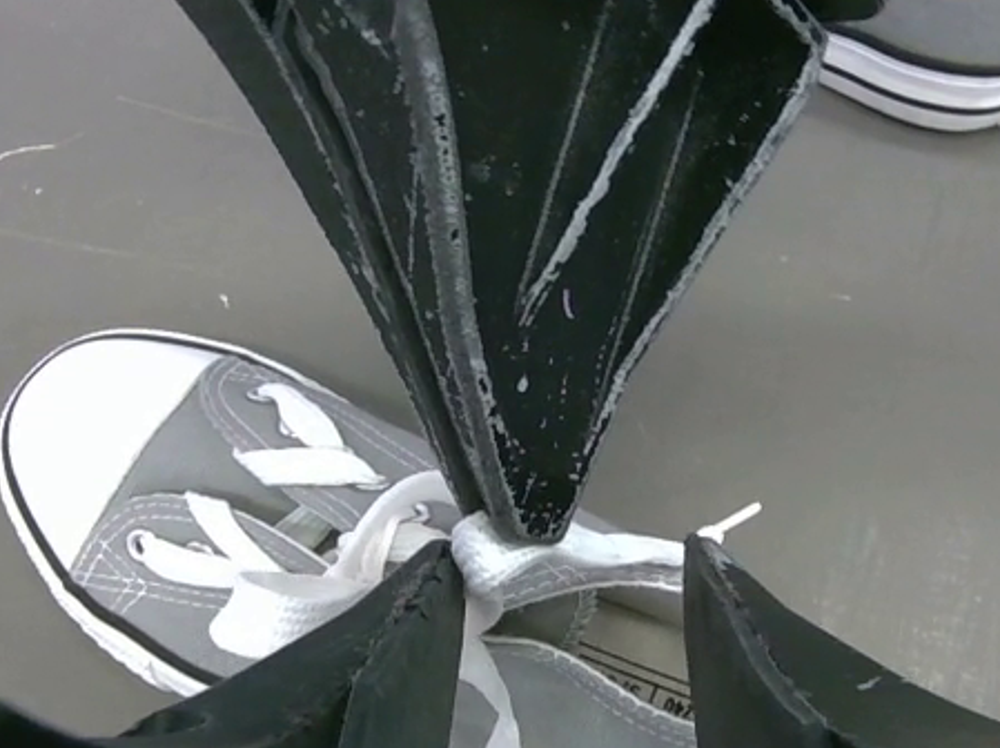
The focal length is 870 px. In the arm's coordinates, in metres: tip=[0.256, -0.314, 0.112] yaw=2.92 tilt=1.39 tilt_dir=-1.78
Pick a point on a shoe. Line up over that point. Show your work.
Shoe: pixel (965, 47)
Where the gripper would land: (569, 560)
Offset right in the picture ~ 0.123 m
Offset up in the picture ~ 0.195 m
Picture right, in the arm's axes = (cos(yaw), sin(yaw)) = (cos(2.92), sin(2.92)) = (-0.976, 0.220)
Picture up, in the arm's axes = (-sin(yaw), cos(yaw)) = (-0.220, -0.976)
Move = offset right * picture right + offset up * picture up = 0.123 * (-0.976, 0.220) + 0.195 * (-0.220, -0.976) = (-0.163, -0.163) m
Goal = tip + move = (0.256, -0.314) + (-0.163, -0.163) = (0.093, -0.477) m
Distance to move = sqrt((-0.163)**2 + (-0.163)**2) = 0.231 m
Lined up already (within 0.02 m)? 0.231 >= 0.02, so no
